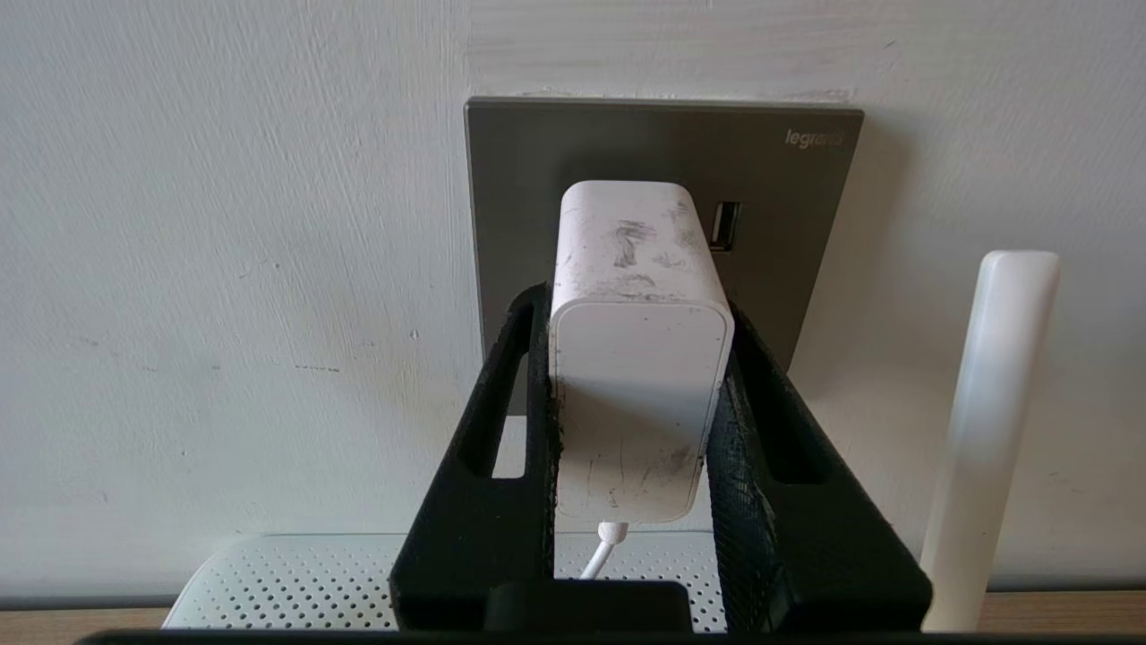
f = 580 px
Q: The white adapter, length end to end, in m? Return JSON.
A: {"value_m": 0.073}
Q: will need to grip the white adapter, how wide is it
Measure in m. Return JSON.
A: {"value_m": 0.031}
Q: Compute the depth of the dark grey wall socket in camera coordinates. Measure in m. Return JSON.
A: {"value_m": 0.137}
